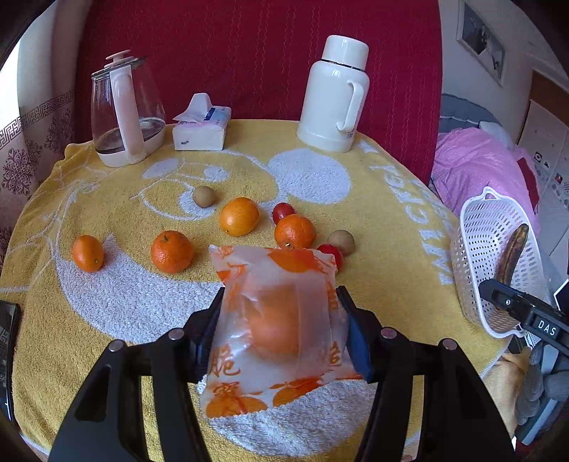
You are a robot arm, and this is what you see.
**Question:** How much further from the lens than the yellow towel at pixel column 117, row 302 is the tissue pack at pixel column 201, row 128?
**Answer:** 16.8 cm

**Question:** How much further from the lens than the surface at column 143, row 125 is the surface at column 292, row 124?
**Answer:** 17.3 cm

**Question:** How much further from the lens than the white thermos at pixel column 334, row 92 is the surface at column 417, row 97?
**Answer:** 44.7 cm

